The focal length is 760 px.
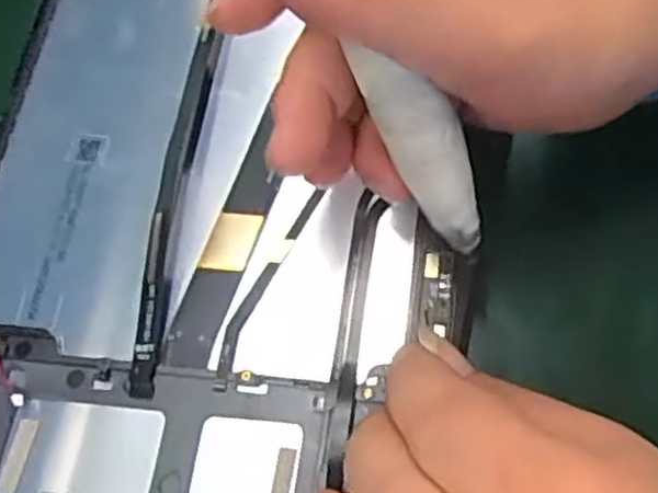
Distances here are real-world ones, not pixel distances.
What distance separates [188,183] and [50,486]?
92mm

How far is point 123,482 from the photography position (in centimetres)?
22.5

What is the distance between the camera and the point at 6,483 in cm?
22.9

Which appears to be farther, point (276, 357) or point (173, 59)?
point (173, 59)

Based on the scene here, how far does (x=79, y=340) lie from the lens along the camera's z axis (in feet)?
0.781

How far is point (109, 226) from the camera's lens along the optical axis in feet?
0.823

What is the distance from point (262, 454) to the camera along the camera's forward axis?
221 mm

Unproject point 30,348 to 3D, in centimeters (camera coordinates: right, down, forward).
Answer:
(-8.3, 2.8, 23.8)

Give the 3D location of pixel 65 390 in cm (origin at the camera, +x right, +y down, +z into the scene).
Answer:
(-7.2, 3.9, 23.4)

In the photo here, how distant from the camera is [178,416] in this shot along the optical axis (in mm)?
227

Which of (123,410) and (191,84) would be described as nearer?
(123,410)

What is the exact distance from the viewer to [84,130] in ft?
0.845

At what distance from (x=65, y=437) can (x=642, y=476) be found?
154mm

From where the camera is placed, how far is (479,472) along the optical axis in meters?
0.168

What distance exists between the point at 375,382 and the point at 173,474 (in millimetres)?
59

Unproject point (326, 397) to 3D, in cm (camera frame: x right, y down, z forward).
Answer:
(0.0, 4.1, 22.0)

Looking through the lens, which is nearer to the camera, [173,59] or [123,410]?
[123,410]

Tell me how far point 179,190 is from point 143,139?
2.2 centimetres

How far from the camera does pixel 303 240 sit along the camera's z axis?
0.233 metres

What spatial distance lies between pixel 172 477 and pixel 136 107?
0.115 meters

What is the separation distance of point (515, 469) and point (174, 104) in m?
0.160
